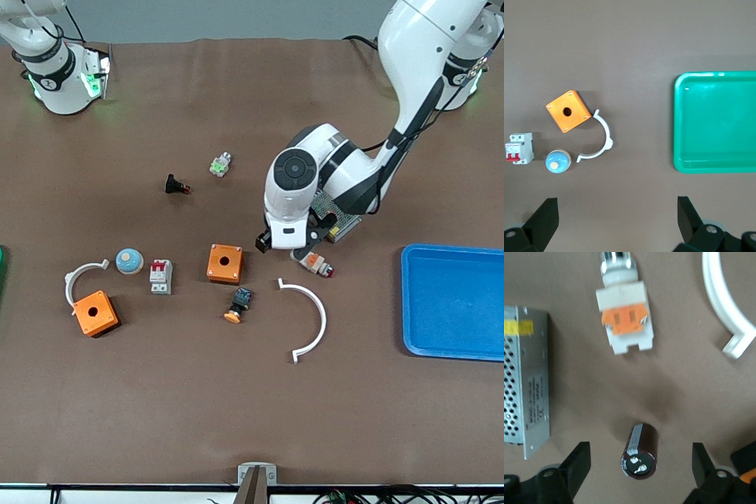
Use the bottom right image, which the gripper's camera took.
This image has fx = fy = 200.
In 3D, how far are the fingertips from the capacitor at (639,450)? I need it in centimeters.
0.9 cm
